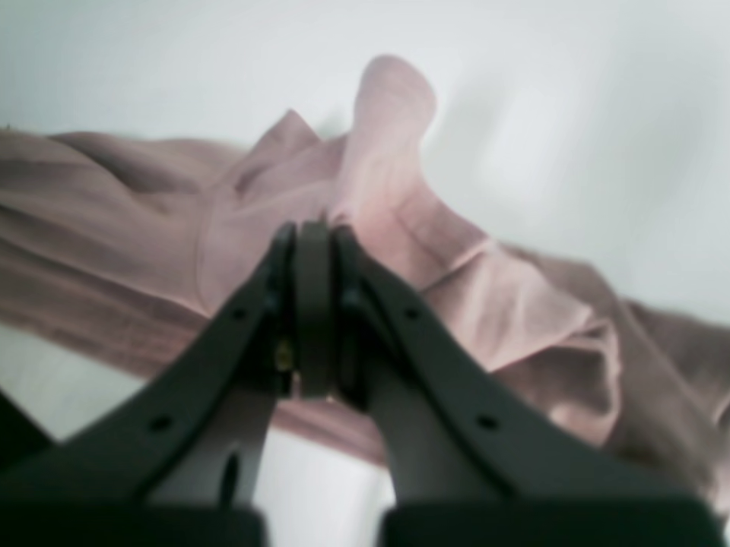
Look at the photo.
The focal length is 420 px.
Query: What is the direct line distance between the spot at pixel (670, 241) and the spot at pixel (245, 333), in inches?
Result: 7.5
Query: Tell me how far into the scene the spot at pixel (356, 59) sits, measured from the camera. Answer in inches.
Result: 10.0
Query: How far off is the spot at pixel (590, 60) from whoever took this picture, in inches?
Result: 8.4
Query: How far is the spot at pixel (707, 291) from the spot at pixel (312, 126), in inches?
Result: 8.2
